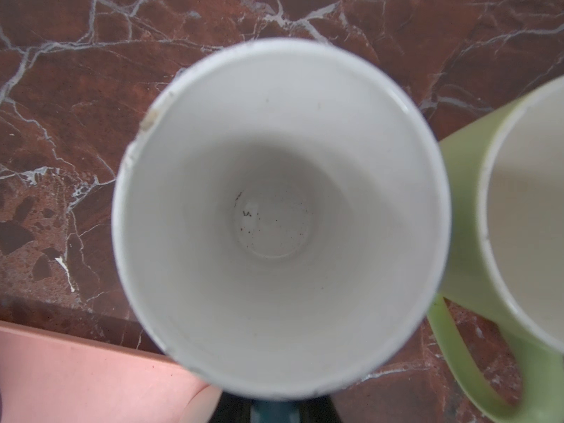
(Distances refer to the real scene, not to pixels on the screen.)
Q: Based on this photo, what's the distance between the point at 283,74 and the point at 84,229? No need to be exact.
A: The vector from the point at 283,74 to the point at 84,229 has a length of 19 cm.
Q: At what distance from the camera does the light green mug at 527,384 appear? No need to be exact.
A: From the viewpoint of this photo, the light green mug at 527,384 is 9 cm away.
Q: Tell me the distance between the camera and the point at 84,229. No need to be exact.
A: Looking through the camera, the point at 84,229 is about 17 cm away.
Q: What distance separates the point at 37,128 from the camera? No need to be exact.
A: The distance between the lens and the point at 37,128 is 17 cm.
Q: Depth reading at the point at 283,74? No need to be exact.
A: Relative to the camera, the point at 283,74 sits at a depth of 6 cm.
Q: Less than 10 cm between the lens and the point at 107,247? Write 1 for yes and 0 for no.
A: 0
Q: The point at 4,328 — depth? No need to be exact.
A: Measured from the camera, the point at 4,328 is 16 cm away.
